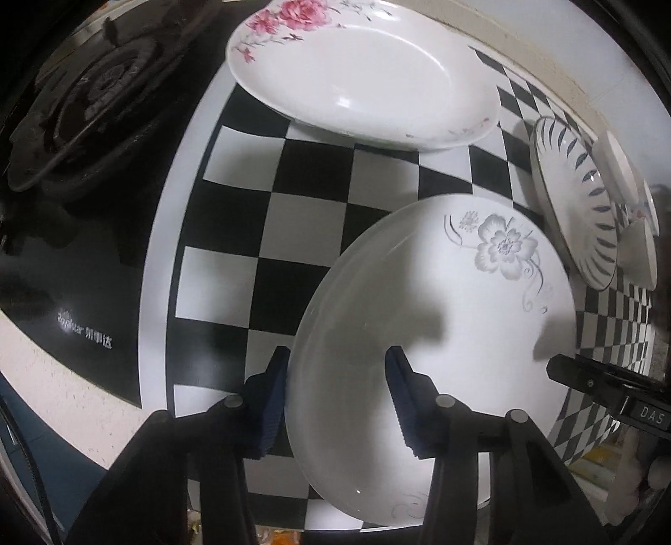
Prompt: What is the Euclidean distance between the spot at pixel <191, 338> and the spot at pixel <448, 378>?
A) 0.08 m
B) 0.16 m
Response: B

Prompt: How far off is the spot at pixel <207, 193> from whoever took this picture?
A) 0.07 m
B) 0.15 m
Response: B

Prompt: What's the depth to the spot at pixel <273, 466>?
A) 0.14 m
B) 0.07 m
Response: A

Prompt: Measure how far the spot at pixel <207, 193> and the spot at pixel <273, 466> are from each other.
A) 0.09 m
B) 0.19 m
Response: B

